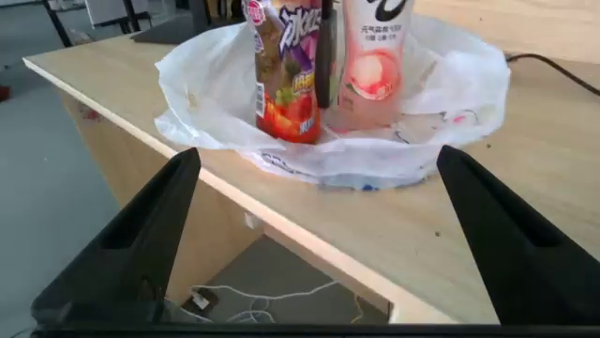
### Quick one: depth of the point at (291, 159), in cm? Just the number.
27.1

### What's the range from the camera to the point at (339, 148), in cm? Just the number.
26.0

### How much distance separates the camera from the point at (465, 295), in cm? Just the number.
19.4

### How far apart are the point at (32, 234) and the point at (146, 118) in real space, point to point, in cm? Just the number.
164.4

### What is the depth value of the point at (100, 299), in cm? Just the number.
6.3

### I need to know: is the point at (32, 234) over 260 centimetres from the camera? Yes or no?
No.

